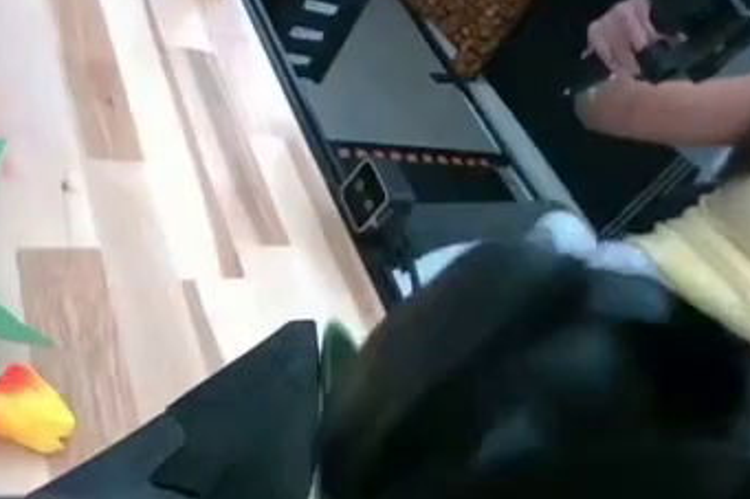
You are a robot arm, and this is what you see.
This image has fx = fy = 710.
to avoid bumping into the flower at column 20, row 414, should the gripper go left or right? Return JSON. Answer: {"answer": "right"}
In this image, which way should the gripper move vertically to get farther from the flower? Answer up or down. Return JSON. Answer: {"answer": "up"}
